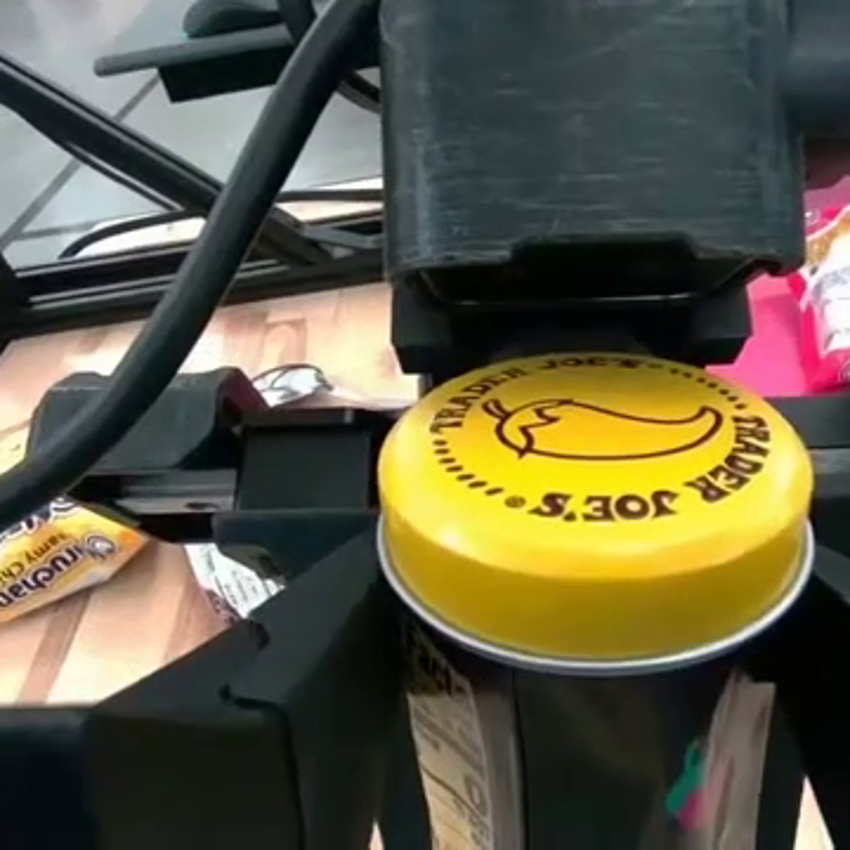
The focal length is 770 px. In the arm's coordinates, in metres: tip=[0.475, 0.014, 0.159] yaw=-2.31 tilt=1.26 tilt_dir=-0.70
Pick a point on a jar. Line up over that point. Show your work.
Jar: pixel (593, 506)
Where the gripper would land: (593, 559)
Error right in the picture ≈ 0.000 m
Error up in the picture ≈ -0.021 m (measured in the arm's xy plane; from this camera angle, the point appears above the landing spot)
Picture right, in the arm's axes = (cos(yaw), sin(yaw)) = (cos(-2.31), sin(-2.31)) = (-0.674, -0.739)
Picture up, in the arm's axes = (-sin(yaw), cos(yaw)) = (0.739, -0.674)
Move = error right × picture right + error up × picture up = 0.000 × (-0.674, -0.739) + (-0.021) × (0.739, -0.674) = (-0.016, 0.014) m
Target = tip + move = (0.475, 0.014) + (-0.016, 0.014) = (0.459, 0.028) m
Length of the move = √((-0.016)² + 0.014²) = 0.021 m
Lined up before moving (within 0.02 m)? 0.021 ≥ 0.02, so no
